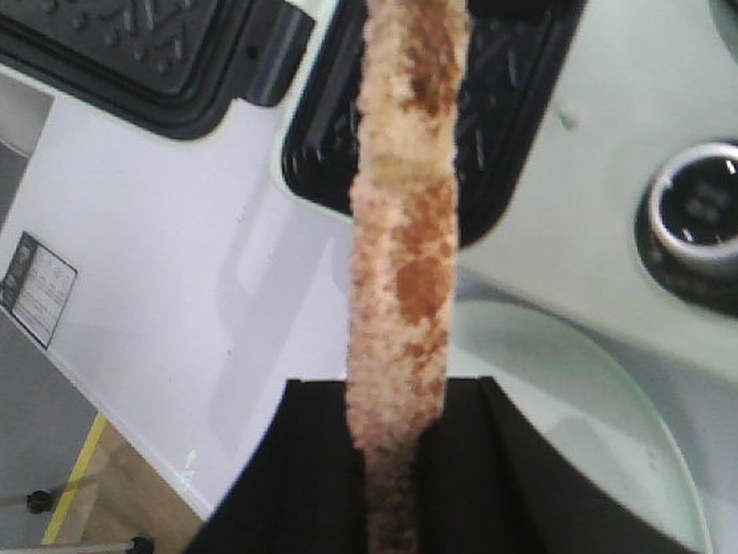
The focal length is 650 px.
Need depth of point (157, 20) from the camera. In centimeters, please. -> It's roughly 30.1 cm from the lens.
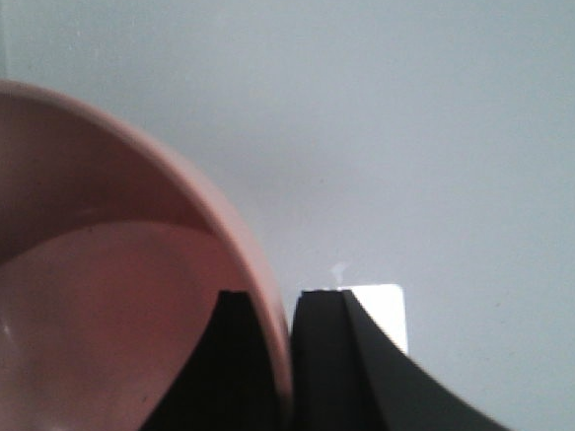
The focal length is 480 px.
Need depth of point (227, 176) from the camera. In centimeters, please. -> It's roughly 23.1 cm from the lens.
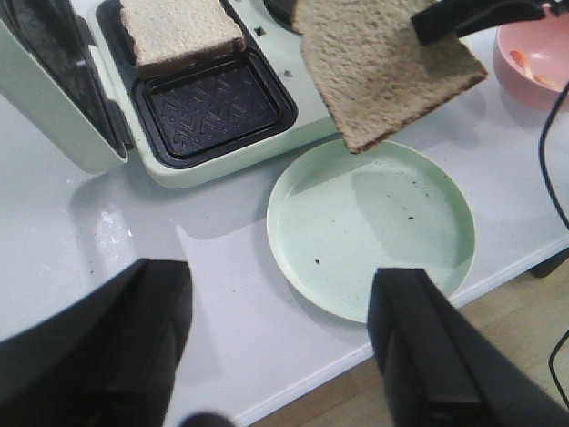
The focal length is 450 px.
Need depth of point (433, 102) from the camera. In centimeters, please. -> It's roughly 30.2 cm from the lens.
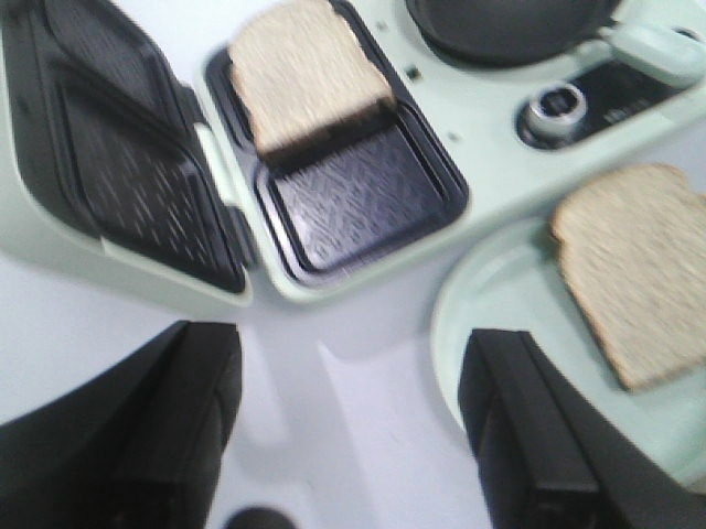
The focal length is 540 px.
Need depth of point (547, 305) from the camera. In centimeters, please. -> It's roughly 37.9 cm from the lens.
